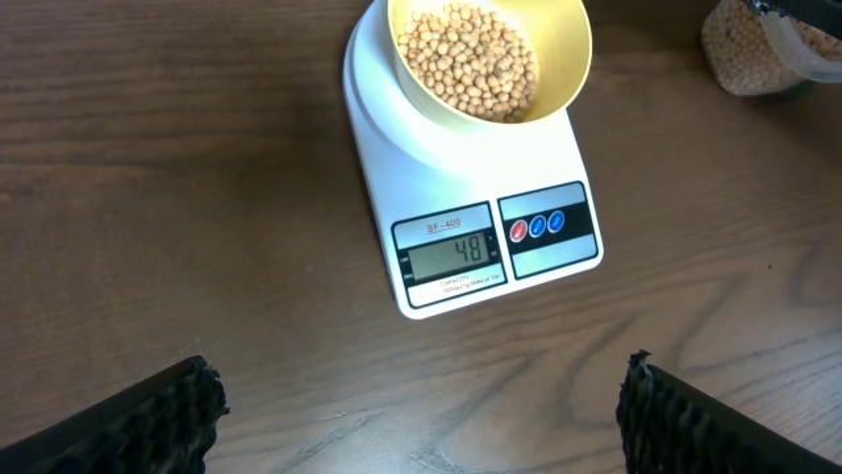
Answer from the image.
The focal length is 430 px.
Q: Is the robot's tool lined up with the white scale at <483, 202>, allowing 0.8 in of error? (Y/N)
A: N
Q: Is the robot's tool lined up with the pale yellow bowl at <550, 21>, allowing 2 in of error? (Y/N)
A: N
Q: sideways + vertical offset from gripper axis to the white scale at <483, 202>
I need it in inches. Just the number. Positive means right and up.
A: 1.5, -1.2
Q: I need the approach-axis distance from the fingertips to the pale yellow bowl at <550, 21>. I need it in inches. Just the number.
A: 8.9
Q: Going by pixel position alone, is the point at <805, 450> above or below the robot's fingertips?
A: below
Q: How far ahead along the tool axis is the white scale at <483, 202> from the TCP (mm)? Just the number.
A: 190
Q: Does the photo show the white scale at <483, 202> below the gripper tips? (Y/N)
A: N
